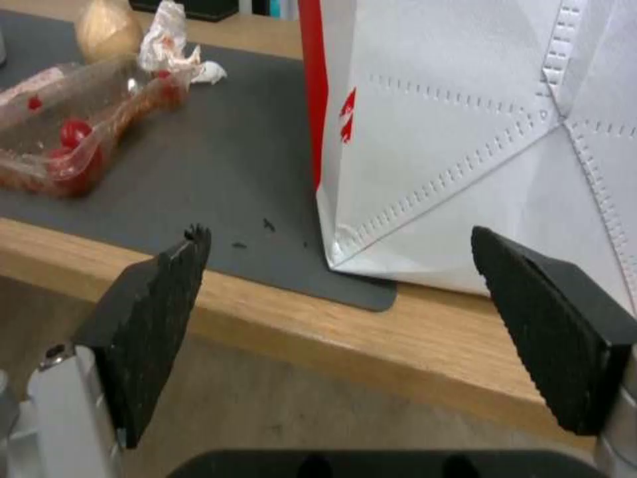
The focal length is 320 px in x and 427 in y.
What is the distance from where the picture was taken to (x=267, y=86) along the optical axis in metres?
0.433

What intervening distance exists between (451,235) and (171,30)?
411 mm

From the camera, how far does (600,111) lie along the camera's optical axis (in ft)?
0.485

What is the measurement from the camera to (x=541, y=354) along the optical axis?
0.089 metres

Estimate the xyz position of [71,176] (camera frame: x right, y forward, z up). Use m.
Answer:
(-0.178, 0.230, 0.035)

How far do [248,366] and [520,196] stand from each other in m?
1.014

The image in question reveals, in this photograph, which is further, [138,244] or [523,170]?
[138,244]

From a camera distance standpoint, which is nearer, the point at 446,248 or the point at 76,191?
the point at 446,248

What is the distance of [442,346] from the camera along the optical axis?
196 mm

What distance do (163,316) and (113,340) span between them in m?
0.020

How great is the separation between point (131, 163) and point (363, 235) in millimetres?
219

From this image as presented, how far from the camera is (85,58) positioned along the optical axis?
16.29 inches

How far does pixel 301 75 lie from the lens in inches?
18.48

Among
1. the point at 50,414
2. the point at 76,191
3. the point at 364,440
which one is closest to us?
the point at 50,414

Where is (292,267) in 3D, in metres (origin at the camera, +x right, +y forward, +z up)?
(-0.018, 0.223, -0.014)

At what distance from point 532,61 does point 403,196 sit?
76mm

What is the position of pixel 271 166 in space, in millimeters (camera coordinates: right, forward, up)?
(-45, 304, 52)

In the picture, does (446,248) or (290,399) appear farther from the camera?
(290,399)

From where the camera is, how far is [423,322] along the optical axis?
20.5cm

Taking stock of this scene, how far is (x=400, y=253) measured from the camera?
0.203m

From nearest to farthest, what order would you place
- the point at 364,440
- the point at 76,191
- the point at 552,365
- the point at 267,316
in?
the point at 552,365
the point at 267,316
the point at 76,191
the point at 364,440

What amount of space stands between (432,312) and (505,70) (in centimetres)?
11.4

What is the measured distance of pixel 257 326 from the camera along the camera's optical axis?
19.9 cm
